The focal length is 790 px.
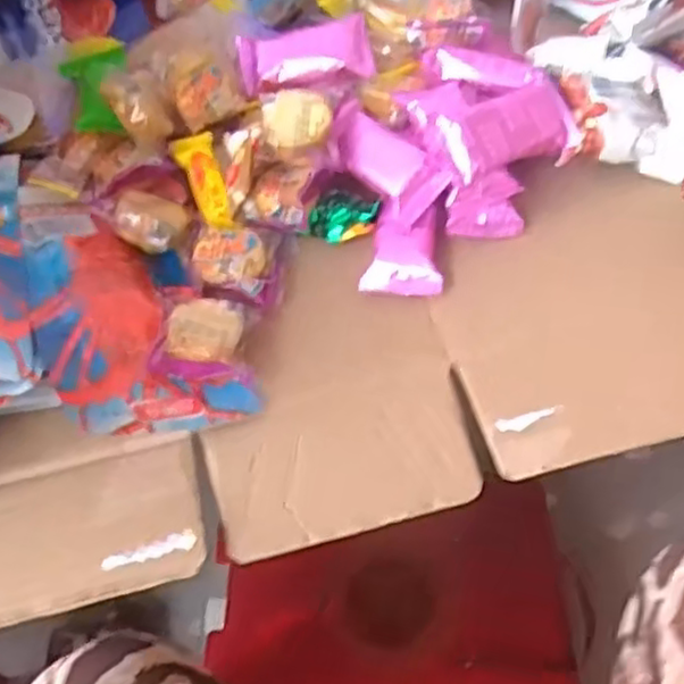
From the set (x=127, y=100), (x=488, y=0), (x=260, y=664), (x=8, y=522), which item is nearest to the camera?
(x=8, y=522)

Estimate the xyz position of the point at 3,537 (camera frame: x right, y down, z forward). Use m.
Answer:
(-0.168, 0.097, 0.396)

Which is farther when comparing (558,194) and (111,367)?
(558,194)

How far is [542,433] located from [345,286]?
0.140 meters

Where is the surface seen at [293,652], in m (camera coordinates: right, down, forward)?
(-0.045, 0.288, 0.726)

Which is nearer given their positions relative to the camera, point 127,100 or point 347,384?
point 347,384

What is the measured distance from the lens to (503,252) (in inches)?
18.25

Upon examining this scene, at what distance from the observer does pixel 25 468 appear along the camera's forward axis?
409mm

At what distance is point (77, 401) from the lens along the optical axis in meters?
0.387

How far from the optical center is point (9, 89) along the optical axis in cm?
51.6

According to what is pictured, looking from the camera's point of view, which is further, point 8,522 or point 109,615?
point 109,615

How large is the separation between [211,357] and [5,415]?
0.106 metres

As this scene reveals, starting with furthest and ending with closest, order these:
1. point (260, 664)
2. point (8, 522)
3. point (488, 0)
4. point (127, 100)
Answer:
point (260, 664)
point (488, 0)
point (127, 100)
point (8, 522)

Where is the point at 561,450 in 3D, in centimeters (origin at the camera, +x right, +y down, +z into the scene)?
(11.2, 5.5, 39.8)

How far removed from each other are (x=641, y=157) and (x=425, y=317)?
17.2cm

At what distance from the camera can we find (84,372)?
403mm

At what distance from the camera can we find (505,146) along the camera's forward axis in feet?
1.467

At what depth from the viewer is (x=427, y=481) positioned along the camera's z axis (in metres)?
0.411

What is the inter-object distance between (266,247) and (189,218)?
54 mm

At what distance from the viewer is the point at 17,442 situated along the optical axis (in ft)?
1.359

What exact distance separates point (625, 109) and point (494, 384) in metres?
0.189

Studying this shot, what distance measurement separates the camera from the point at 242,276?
453 millimetres

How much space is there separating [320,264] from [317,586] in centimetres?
38.6
